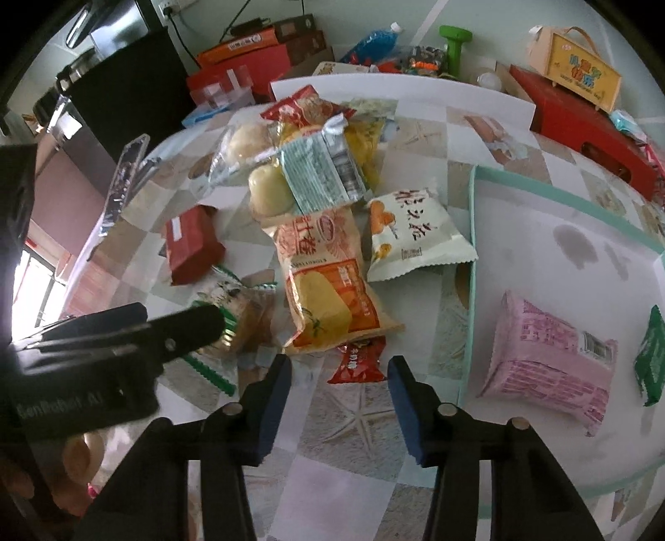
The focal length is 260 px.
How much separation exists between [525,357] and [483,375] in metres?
0.034

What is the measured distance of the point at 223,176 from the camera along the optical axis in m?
0.222

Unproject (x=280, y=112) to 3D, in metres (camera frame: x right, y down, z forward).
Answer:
(-0.058, -0.186, 0.211)

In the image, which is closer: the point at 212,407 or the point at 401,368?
the point at 401,368

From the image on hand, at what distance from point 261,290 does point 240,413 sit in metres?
0.114

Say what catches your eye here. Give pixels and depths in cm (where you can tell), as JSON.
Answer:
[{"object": "phone", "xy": [125, 183]}, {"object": "green packet", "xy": [651, 358]}, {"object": "teal packet", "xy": [320, 171], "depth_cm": 16.5}, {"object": "white bag", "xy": [412, 233], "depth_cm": 14.8}, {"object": "pink packet", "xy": [549, 358], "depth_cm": 9.1}, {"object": "small red packet", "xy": [358, 360], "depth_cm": 12.6}]

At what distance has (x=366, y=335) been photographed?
5.24 inches

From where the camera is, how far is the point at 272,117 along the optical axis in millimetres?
215

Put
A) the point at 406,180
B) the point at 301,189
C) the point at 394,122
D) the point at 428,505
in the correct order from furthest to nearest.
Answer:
the point at 394,122, the point at 406,180, the point at 301,189, the point at 428,505

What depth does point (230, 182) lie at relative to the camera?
0.241m

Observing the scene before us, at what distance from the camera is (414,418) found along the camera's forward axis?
0.078m

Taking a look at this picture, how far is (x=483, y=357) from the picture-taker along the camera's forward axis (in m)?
0.131

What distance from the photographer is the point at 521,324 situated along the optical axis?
10.9cm

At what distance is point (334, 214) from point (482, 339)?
0.121 m

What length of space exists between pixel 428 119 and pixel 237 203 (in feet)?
0.757

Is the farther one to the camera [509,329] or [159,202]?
[159,202]

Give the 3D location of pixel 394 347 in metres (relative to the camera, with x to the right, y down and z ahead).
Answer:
(0.034, 0.032, 0.147)

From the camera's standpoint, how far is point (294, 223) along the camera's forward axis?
0.155 meters
